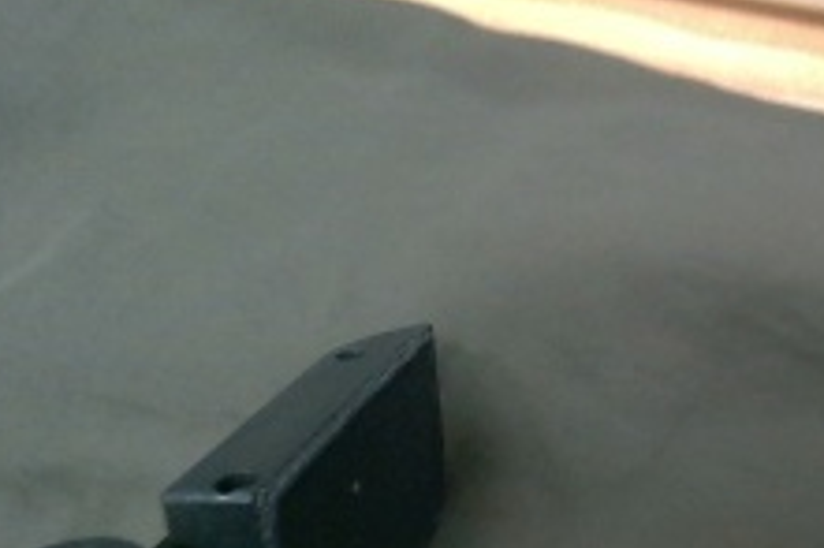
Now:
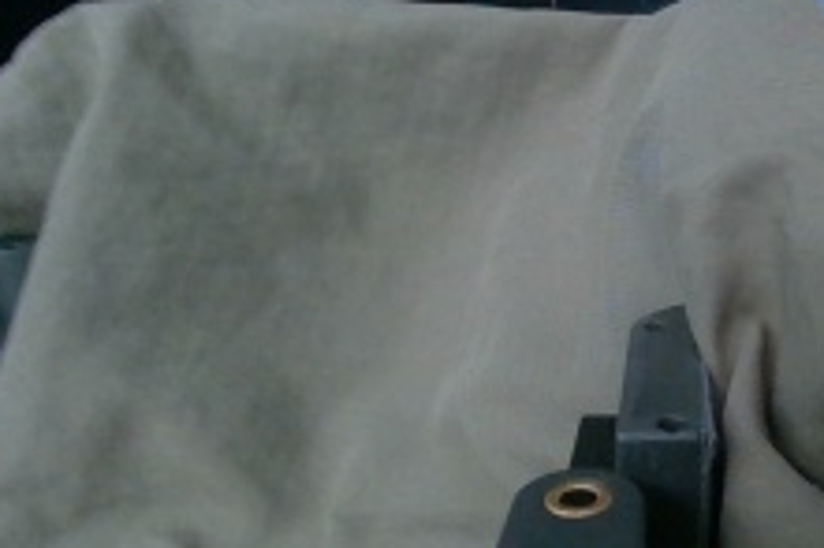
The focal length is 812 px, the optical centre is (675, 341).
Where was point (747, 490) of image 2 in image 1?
moved
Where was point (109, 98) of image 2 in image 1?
out of view
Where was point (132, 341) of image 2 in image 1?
out of view
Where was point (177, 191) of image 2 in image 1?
out of view
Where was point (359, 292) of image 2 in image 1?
out of view
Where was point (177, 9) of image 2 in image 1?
out of view
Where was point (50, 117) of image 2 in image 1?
out of view
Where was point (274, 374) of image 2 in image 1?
out of view
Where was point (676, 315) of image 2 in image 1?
moved
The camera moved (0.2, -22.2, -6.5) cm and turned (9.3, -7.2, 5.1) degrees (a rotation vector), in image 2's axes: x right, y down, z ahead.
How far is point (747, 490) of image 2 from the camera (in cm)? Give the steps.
In image 1: it moved, so can't triangulate
Estimated depth ~ 8.1 cm
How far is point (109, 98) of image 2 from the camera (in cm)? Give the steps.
In image 1: out of view, so can't triangulate
Estimated depth ~ 15.2 cm
